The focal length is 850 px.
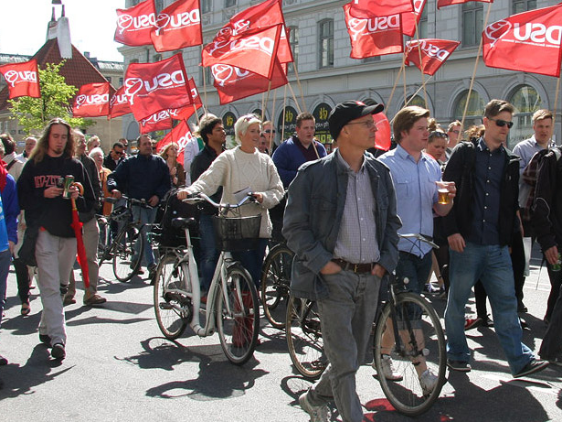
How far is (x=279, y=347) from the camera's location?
290 inches

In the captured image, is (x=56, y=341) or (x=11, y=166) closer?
(x=56, y=341)

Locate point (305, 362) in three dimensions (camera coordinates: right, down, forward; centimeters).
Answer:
(18, 108, 614)

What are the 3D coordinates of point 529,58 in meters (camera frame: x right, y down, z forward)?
(3.29, -2.03, 10.98)

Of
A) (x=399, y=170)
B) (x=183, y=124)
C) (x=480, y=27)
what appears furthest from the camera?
(x=480, y=27)

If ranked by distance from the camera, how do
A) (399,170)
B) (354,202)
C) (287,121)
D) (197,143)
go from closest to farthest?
(354,202)
(399,170)
(197,143)
(287,121)

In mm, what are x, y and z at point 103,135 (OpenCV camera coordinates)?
(-11414, -4923, 57734)

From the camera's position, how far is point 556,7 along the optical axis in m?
10.8

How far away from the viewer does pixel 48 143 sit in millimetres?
7273

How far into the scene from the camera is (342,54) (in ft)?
106

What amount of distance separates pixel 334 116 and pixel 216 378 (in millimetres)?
2584

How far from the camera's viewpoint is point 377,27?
479 inches

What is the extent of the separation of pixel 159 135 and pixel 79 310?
110 feet

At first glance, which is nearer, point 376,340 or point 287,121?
point 376,340

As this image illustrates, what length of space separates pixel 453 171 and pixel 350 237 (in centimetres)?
190

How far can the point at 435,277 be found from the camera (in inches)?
447

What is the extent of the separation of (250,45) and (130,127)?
36416mm

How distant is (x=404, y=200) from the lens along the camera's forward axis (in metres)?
5.88

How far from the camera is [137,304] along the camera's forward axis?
9.83 meters

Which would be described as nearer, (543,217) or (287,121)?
(543,217)

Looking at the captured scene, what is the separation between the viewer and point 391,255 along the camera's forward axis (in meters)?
4.65

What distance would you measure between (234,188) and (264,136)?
302 centimetres

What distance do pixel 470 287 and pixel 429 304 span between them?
122 cm
